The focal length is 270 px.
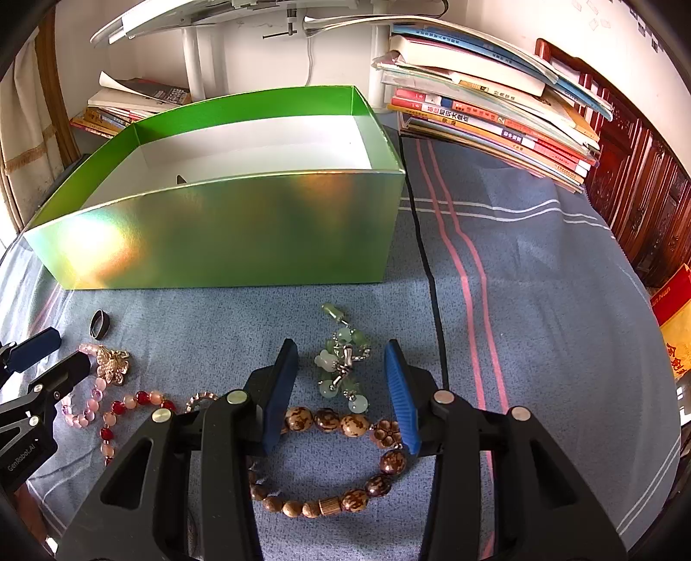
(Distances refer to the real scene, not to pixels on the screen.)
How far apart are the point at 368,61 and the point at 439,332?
20.32 inches

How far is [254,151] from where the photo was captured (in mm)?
271

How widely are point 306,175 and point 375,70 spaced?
0.402 meters

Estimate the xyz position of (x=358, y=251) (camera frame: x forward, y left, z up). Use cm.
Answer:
(13.6, -0.9, 1.5)

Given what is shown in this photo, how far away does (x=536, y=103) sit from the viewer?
0.643 ft

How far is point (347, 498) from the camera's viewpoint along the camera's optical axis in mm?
81

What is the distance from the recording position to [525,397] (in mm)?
112

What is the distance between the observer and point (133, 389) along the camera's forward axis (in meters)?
0.108

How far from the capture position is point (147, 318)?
5.41 inches

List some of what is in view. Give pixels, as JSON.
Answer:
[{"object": "black cable", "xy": [432, 281]}, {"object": "brown wooden bead bracelet", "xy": [337, 466]}]

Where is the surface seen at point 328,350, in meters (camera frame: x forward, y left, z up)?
(0.130, 0.006, -0.035)

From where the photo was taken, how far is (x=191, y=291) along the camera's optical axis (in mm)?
152

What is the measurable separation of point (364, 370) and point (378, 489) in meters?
0.060

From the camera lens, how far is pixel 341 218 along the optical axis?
11.8cm

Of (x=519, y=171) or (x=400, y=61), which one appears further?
(x=519, y=171)

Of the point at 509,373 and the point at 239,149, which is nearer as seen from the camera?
the point at 509,373

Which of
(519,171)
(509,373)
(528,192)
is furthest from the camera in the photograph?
(519,171)

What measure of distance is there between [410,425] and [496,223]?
196 mm
